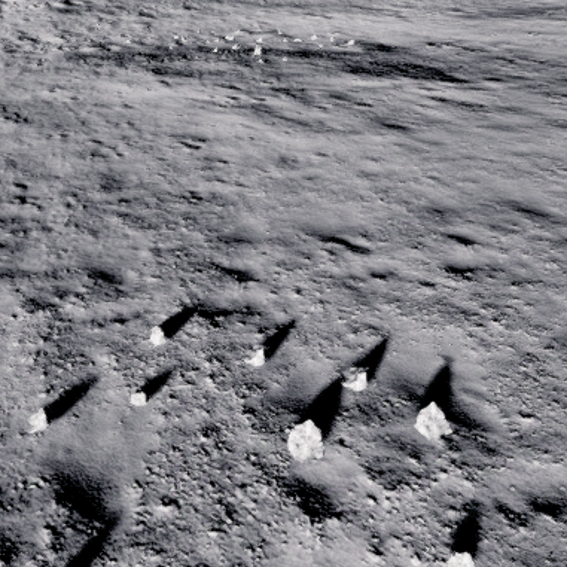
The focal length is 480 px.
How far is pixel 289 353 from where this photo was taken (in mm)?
6470

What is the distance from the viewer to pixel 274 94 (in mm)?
17042

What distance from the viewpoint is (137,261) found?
843 centimetres

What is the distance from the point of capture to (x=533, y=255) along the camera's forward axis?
8258 millimetres

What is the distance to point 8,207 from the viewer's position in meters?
10.2

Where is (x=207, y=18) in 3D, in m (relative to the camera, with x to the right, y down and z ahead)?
(-4.90, -17.09, 31.05)

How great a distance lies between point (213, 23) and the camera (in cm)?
2985

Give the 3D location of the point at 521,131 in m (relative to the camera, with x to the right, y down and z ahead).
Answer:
(6.63, -4.21, 13.30)

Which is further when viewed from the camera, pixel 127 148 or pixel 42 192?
pixel 127 148

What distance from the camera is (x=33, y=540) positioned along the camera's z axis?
450 cm

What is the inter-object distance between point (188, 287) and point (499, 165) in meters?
8.19

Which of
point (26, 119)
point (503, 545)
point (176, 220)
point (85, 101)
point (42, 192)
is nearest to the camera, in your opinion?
point (503, 545)

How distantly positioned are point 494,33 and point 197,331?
1033 inches

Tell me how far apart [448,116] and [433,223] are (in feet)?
22.6

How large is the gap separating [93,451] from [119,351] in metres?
1.60

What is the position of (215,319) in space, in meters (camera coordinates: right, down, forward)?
(-1.02, 0.54, 7.10)

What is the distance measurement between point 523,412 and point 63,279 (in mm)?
7152

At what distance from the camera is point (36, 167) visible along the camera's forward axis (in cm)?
1196

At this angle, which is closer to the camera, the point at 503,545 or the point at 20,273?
the point at 503,545

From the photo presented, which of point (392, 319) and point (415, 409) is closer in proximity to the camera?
point (415, 409)

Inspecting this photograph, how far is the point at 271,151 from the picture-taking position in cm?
1259

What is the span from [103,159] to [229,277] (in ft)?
21.3

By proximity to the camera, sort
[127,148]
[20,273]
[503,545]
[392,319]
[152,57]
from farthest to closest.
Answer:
1. [152,57]
2. [127,148]
3. [20,273]
4. [392,319]
5. [503,545]
